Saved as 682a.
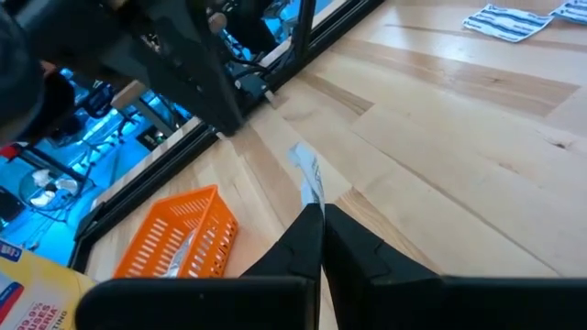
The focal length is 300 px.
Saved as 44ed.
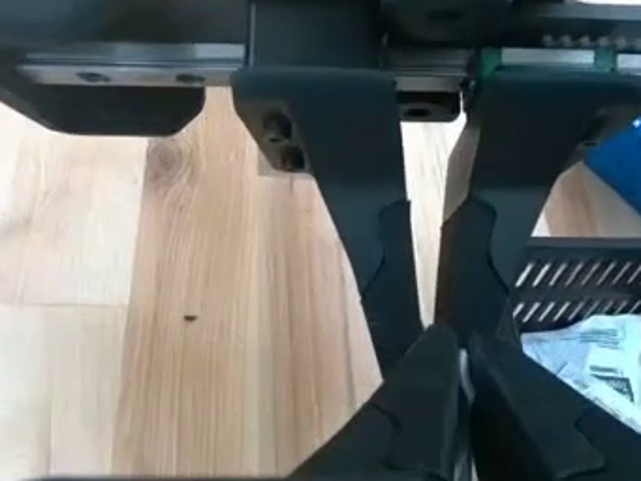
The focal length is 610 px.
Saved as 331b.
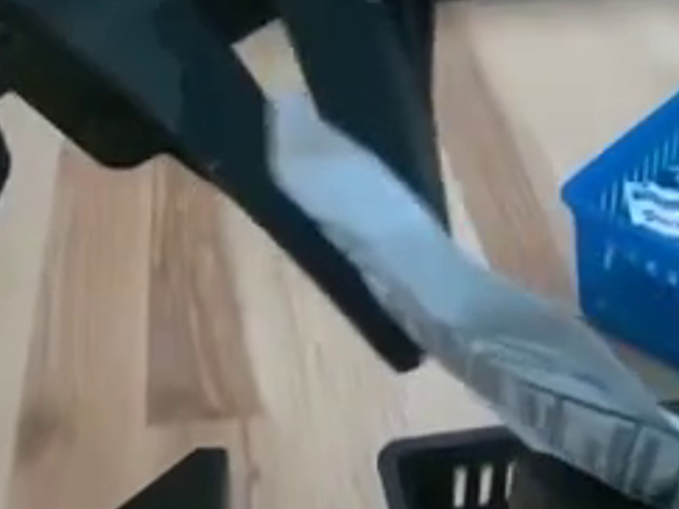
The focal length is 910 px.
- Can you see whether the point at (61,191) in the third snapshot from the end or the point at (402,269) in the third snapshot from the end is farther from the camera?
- The point at (61,191) in the third snapshot from the end.
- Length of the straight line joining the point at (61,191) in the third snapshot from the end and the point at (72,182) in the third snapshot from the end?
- 19.2 cm.
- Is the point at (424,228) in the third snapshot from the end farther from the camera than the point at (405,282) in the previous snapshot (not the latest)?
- Yes.
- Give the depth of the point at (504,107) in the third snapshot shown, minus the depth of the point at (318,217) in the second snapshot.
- 19.5 cm.
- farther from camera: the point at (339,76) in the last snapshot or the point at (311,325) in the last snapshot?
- The point at (311,325) in the last snapshot.
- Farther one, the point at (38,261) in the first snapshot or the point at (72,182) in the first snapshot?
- The point at (72,182) in the first snapshot.
